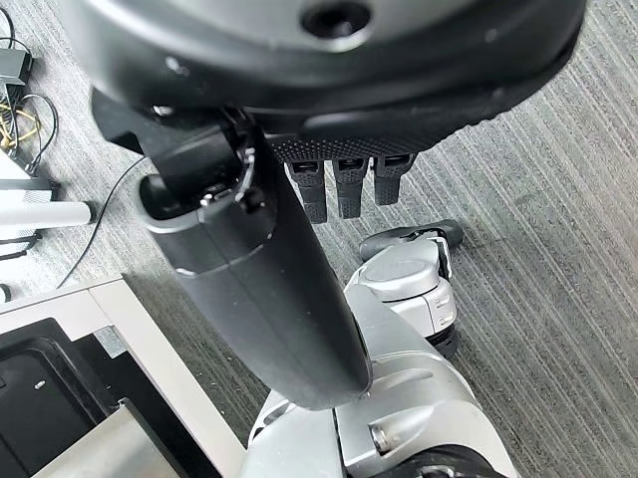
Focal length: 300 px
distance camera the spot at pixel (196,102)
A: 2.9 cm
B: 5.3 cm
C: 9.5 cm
B: 5.3 cm
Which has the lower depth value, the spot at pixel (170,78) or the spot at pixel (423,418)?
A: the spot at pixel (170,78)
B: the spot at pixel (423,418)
A: the spot at pixel (170,78)
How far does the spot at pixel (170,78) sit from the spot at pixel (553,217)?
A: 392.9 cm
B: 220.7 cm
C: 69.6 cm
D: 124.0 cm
C: 69.6 cm
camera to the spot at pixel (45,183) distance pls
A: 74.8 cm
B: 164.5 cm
A: 74.8 cm
